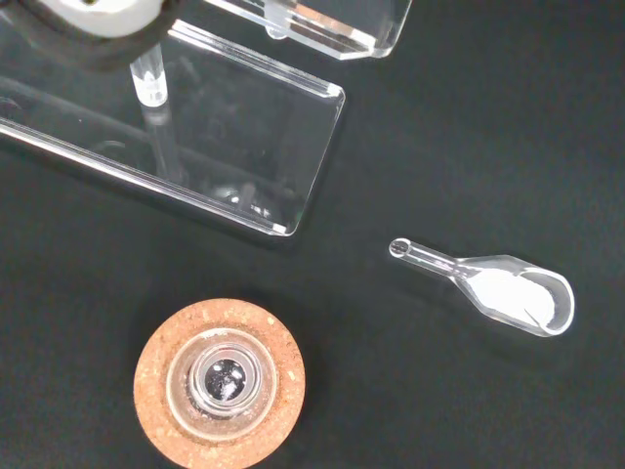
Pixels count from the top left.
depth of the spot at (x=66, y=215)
Estimated at 310 millimeters.
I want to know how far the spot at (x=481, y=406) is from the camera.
Roughly 323 millimeters from the viewpoint.
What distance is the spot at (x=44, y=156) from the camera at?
315 millimeters or so.
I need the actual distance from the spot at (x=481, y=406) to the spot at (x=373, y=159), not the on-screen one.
Approximately 149 millimeters.
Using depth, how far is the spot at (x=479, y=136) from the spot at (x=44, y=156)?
Approximately 245 millimeters.
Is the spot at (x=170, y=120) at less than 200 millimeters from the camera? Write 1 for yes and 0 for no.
0
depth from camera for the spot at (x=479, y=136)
360 millimeters from the camera.
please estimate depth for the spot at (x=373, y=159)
It's about 346 millimeters away.
